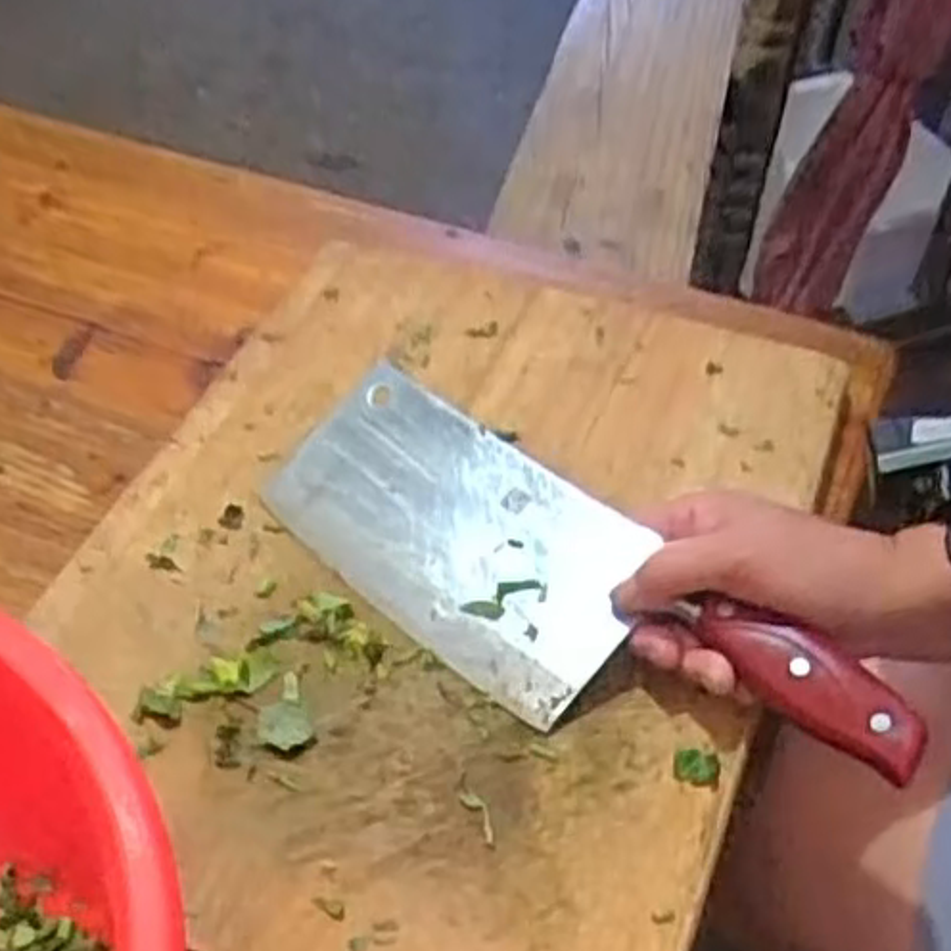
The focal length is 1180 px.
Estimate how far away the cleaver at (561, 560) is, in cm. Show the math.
Endpoints: (326, 417), (901, 786)
Actual size ≈ 28.5 cm
Size in the image = √((901 - 326)² + (786 - 417)²) = 683 px
Distance = focal length · actual size / size in the image = 1180 · 28.5 / 683 = 49.2 cm
